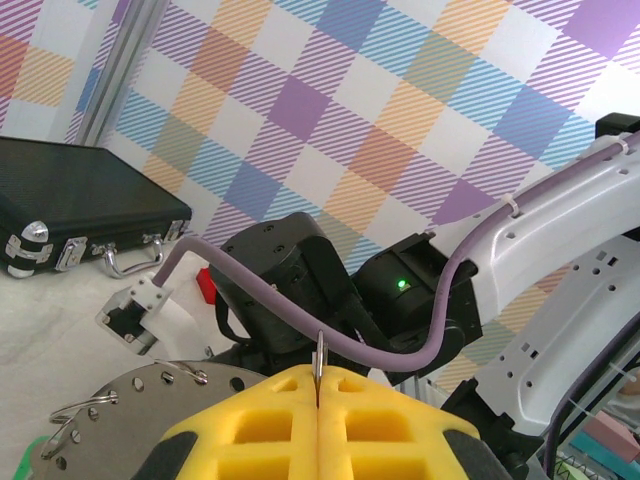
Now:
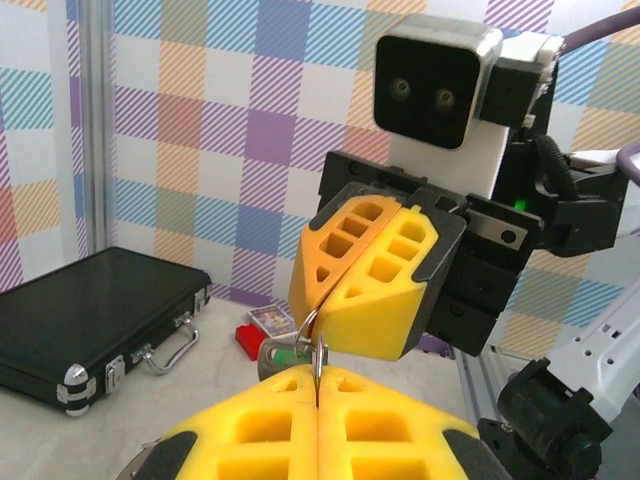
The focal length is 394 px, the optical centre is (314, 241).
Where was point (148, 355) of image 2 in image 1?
[110, 253]
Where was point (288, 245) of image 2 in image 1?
[274, 217]
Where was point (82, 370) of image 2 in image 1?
[44, 230]
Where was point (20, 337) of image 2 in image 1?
out of view
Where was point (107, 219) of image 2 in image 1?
[106, 125]
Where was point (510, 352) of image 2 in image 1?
[443, 391]
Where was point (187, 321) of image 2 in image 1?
[156, 242]
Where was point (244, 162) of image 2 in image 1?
[265, 122]
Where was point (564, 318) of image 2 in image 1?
hidden
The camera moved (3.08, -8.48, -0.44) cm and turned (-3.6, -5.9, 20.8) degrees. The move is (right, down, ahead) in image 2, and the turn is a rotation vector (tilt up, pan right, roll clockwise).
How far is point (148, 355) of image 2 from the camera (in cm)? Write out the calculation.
Match in image 1: (110, 253)
Lens distortion: small
With the camera's turn undone = (110, 253) rotated by (3.6, 5.9, -20.8) degrees = (171, 290)
Disparity in y = 290 - 355 = -65 px
Pixels from centre = 290 - 241 = 49 px
Depth = (focal length * move down - pixels from centre * move ahead) / disparity = (394 * (-8.48) - 49 * (-0.44)) / (-65) = (-3341.12 - (-21.56)) / (-65) = -3319.56 / (-65) = 51.1 cm
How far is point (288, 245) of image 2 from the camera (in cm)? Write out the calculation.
Match in image 1: (274, 217)
Lens distortion: small
With the camera's turn undone = (274, 217) rotated by (3.6, 5.9, -20.8) degrees = (303, 201)
Disparity in y = 201 - 245 = -44 px
Pixels from centre = 201 - 241 = -40 px
Depth = (focal length * move down - pixels from centre * move ahead) / disparity = (394 * (-8.48) - (-40) * (-0.44)) / (-44) = (-3341.12 - 17.6) / (-44) = -3358.72 / (-44) = 76.3 cm
